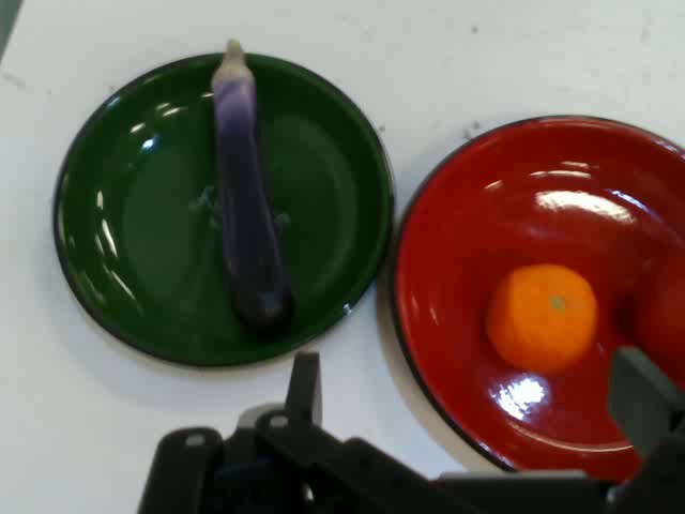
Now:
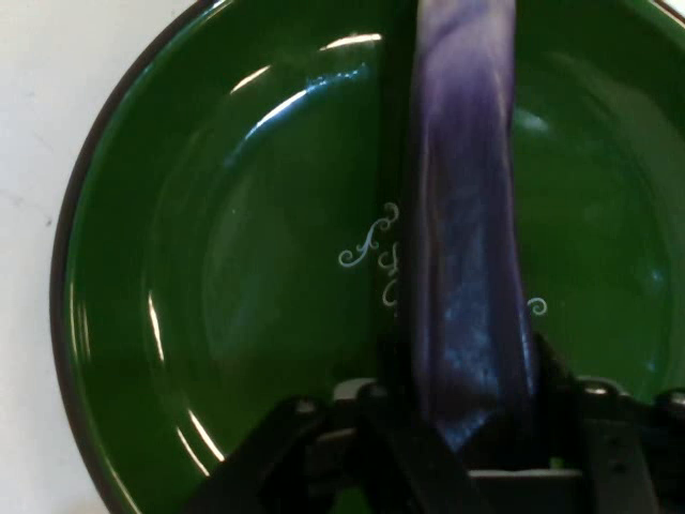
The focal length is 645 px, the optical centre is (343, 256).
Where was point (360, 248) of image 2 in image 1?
[199, 198]
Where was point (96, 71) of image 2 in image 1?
[70, 131]
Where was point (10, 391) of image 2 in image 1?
[32, 277]
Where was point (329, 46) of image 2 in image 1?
[180, 108]
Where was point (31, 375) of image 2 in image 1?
[42, 269]
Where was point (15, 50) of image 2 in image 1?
[30, 125]
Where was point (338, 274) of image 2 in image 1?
[189, 210]
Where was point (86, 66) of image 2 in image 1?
[65, 129]
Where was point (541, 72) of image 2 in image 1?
[280, 112]
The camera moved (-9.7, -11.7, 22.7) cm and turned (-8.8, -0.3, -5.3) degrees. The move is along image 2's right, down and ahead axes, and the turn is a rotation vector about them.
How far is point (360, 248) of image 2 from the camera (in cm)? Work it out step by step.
In image 1: (199, 198)
Lens distortion: small
Without the rotation = (199, 198) rotated by (8.8, 0.3, 5.3) degrees = (209, 83)
Disparity in y = 83 - 248 = -165 px
Pixels from centre = 83 - 256 = -173 px
Depth = (focal length · move down - pixels from centre · move ahead) / disparity = (645 · (-11.7) - (-173) · 22.7) / (-165) = (-7546.5 - (-3927.1)) / (-165) = -3619.4 / (-165) = 21.9 cm
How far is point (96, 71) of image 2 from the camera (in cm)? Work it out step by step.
In image 1: (70, 131)
Lens distortion: small
Without the rotation = (70, 131) rotated by (8.8, 0.3, 5.3) degrees = (79, -1)
Disparity in y = -1 - 71 = -72 px
Pixels from centre = -1 - 256 = -257 px
Depth = (focal length · move down - pixels from centre · move ahead) / disparity = (645 · (-11.7) - (-257) · 22.7) / (-72) = (-7546.5 - (-5833.9)) / (-72) = -1712.6 / (-72) = 23.8 cm
